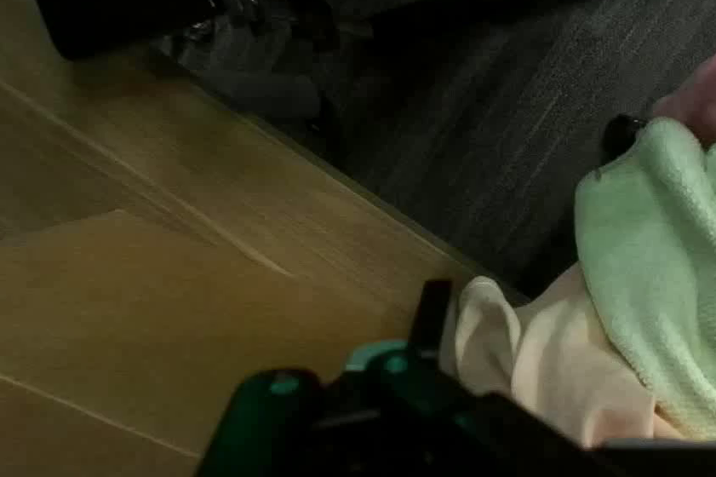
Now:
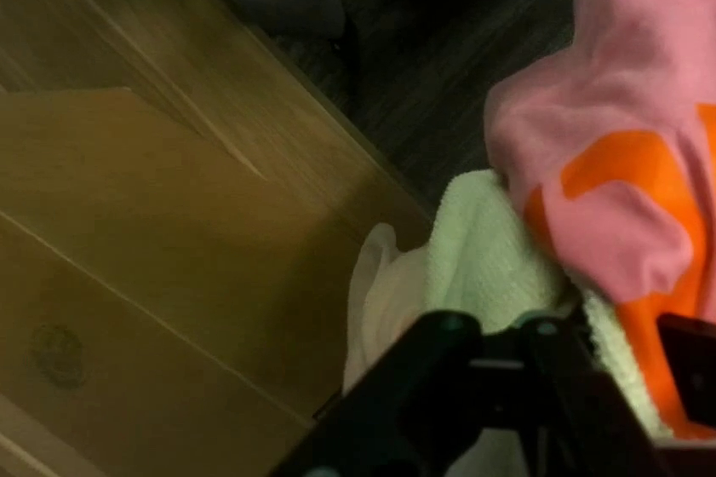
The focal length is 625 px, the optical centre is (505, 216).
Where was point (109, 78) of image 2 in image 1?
[99, 204]
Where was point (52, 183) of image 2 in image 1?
[68, 334]
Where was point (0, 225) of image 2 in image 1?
[19, 398]
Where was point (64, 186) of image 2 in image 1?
[82, 335]
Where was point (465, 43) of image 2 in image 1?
[446, 96]
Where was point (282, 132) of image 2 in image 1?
[303, 221]
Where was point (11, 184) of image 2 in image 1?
[22, 346]
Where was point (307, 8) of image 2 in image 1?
[281, 93]
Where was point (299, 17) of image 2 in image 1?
[274, 103]
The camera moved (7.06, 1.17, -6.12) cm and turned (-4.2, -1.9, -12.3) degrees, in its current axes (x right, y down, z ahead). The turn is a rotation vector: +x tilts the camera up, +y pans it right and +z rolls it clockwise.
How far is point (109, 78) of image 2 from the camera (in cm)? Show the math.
In image 1: (99, 204)
Lens distortion: small
With the camera's turn undone = (99, 204) rotated by (4.2, 1.9, 12.3) degrees = (141, 76)
Shift in x = 141 - 109 = 32 px
Pixels from centre = 141 - 505 = -364 px
Depth = (focal length × move right - pixels from centre × move ahead) / shift = (625 × 7.06 - (-364) × (-6.12)) / 32 = (4412.5 - 2227.68) / 32 = 2184.82 / 32 = 68.3 cm
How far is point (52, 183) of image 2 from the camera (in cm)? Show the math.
In image 1: (68, 334)
Lens distortion: small
With the camera's turn undone = (68, 334) rotated by (4.2, 1.9, 12.3) degrees = (91, 195)
Shift in x = 91 - 52 = 39 px
Pixels from centre = 91 - 505 = -414 px
Depth = (focal length × move right - pixels from centre × move ahead) / shift = (625 × 7.06 - (-414) × (-6.12)) / 39 = (4412.5 - 2533.68) / 39 = 1878.82 / 39 = 48.2 cm
